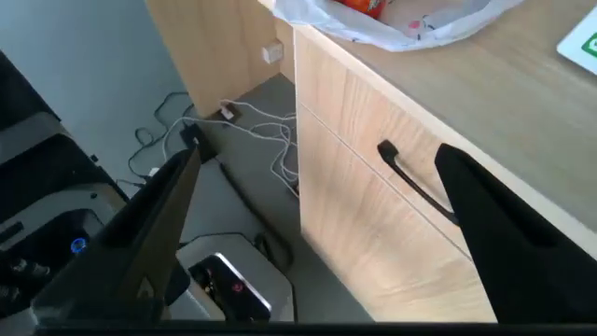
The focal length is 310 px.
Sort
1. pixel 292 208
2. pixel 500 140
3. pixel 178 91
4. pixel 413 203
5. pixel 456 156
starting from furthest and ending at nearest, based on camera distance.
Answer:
pixel 178 91
pixel 292 208
pixel 413 203
pixel 500 140
pixel 456 156

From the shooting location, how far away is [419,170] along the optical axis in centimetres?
34.1

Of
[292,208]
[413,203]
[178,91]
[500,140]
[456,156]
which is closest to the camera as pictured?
[456,156]

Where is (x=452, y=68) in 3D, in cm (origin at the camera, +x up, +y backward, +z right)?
(9.4, -28.8, 14.4)

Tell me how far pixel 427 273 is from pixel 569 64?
375 mm

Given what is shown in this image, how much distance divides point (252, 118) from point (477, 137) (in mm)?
1198

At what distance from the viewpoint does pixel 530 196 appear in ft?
0.801

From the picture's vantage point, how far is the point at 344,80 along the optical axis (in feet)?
1.134

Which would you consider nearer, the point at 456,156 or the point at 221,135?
the point at 456,156

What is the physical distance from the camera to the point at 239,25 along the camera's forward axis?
1245 mm

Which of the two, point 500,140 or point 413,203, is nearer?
point 500,140

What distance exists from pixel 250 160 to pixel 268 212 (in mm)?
245

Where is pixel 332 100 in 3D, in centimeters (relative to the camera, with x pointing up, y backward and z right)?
(8.9, -40.0, 4.4)

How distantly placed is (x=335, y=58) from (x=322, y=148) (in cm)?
23.0

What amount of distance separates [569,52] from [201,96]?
1.355 m

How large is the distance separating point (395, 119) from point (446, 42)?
0.274 ft

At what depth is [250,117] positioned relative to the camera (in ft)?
4.548

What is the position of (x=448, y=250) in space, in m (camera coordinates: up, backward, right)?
(-0.113, -0.422, 0.205)

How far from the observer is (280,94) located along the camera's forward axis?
1.412 metres

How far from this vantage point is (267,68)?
1.508 metres

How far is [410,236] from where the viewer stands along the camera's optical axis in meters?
0.490

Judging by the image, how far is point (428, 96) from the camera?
0.277 meters

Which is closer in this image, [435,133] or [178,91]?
[435,133]
